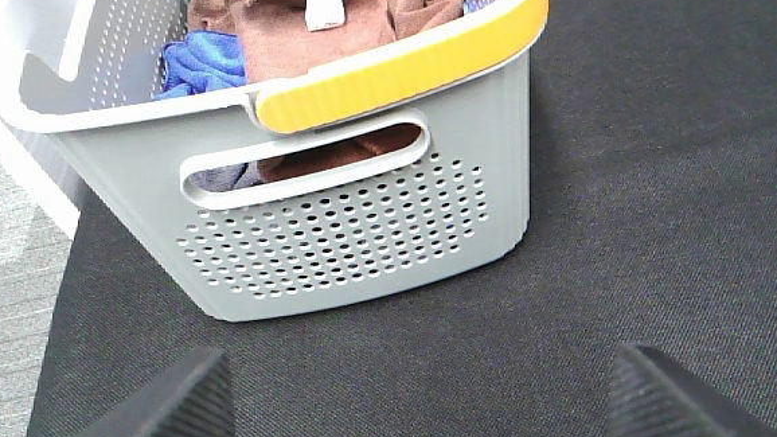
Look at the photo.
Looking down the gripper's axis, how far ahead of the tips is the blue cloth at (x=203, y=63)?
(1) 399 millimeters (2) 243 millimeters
1
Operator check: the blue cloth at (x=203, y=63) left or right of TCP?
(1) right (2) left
2
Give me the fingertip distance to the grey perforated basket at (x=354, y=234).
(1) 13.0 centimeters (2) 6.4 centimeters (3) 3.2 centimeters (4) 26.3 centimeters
4
